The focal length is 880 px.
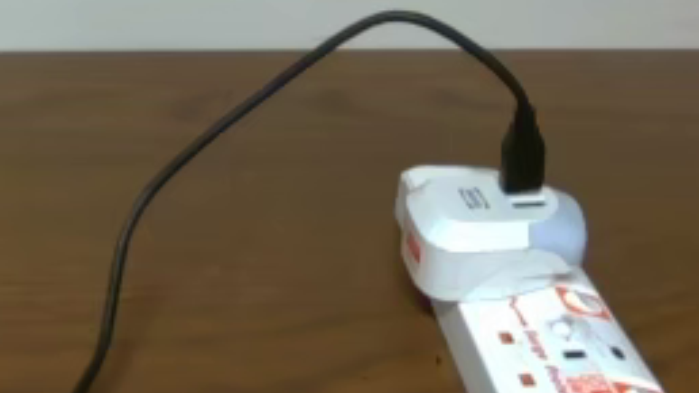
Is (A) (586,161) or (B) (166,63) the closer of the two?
(A) (586,161)

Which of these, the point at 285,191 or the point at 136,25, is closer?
the point at 285,191

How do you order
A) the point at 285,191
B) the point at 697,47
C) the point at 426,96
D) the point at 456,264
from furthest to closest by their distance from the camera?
the point at 697,47 → the point at 426,96 → the point at 285,191 → the point at 456,264

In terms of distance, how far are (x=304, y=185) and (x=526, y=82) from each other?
0.683ft

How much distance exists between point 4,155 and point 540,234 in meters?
0.295

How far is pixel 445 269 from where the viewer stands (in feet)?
1.156

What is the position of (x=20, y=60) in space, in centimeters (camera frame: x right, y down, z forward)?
(-22.6, -9.3, 58.1)

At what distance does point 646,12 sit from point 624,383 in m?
0.412

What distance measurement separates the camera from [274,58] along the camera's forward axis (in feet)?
2.012

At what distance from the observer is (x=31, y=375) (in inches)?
13.20

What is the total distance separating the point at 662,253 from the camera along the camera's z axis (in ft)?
1.464

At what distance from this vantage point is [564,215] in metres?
0.361

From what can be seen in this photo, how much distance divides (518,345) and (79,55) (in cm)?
39.1

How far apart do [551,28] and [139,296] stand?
401 mm

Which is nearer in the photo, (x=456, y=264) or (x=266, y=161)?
(x=456, y=264)

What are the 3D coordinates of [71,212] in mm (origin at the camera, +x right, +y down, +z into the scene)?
(-141, 8, 433)

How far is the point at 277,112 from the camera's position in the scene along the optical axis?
0.543 metres

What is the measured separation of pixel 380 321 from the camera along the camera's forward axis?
38.4 cm

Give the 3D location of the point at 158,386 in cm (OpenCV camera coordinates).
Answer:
(-7.5, 7.4, 33.8)

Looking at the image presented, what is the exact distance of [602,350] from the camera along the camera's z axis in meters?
0.340

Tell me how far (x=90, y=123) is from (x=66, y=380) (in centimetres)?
21.6

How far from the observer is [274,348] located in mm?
363

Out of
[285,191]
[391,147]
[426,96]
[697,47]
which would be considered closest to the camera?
[285,191]
